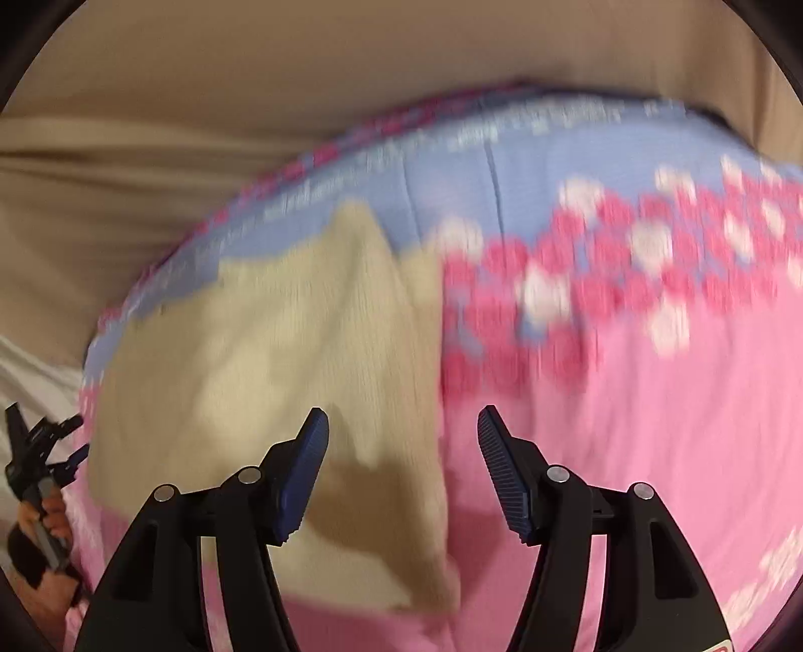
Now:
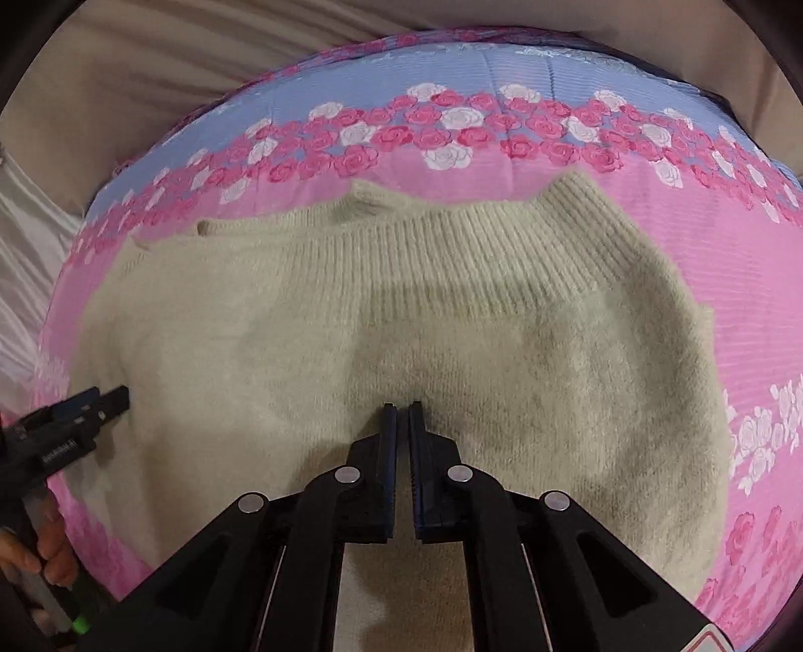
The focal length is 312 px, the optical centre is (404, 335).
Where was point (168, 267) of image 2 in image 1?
hidden
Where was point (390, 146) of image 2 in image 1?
hidden
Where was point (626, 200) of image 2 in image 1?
[599, 433]
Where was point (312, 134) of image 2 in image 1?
hidden
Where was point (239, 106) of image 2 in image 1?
[173, 278]
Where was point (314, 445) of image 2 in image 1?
out of view
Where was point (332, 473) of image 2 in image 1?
on the gripper
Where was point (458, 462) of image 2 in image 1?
on the gripper
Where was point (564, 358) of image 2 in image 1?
out of view
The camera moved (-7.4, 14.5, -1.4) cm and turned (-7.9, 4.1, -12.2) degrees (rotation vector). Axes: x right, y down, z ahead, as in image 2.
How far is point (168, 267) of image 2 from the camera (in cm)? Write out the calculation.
In image 1: hidden, so can't triangulate
Depth by eye ≈ 19.8 cm
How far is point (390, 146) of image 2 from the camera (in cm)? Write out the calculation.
In image 1: hidden, so can't triangulate
Depth by eye ≈ 21.4 cm
